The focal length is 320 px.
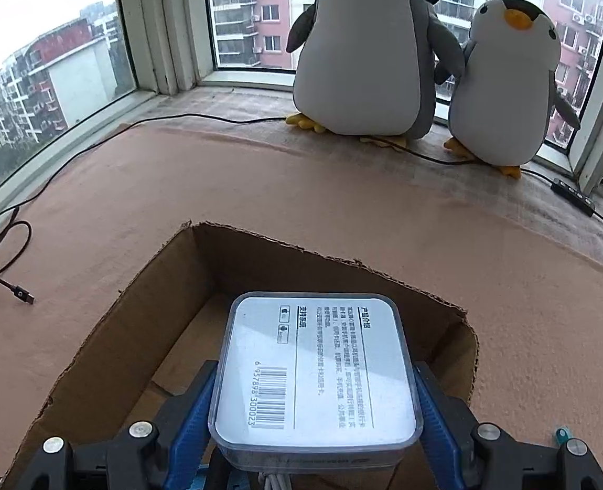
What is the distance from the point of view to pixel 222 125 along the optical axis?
42.0 cm

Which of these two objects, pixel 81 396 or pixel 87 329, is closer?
pixel 81 396

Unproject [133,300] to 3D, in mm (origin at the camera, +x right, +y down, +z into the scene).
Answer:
(-91, 28, 156)

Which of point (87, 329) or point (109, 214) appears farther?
point (109, 214)

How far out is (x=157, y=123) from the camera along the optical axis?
0.454 metres

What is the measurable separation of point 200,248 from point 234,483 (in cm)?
13.7

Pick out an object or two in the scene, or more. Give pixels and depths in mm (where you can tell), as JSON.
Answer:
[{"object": "clear plastic case", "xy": [316, 379]}, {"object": "cardboard box", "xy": [112, 337], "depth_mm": 146}]

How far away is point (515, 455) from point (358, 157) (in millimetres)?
328

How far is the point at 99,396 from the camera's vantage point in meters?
0.139

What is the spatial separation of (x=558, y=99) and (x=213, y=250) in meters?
0.382

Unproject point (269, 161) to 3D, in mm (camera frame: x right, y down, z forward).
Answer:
(-35, -91, 344)

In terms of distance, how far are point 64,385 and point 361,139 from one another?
0.373m

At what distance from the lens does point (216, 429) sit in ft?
0.265

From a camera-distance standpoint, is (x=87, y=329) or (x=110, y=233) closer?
(x=87, y=329)

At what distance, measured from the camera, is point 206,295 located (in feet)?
0.697

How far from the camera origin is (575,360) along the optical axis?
16.9cm

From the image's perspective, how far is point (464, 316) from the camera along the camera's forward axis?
132mm

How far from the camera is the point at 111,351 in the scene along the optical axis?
146 mm
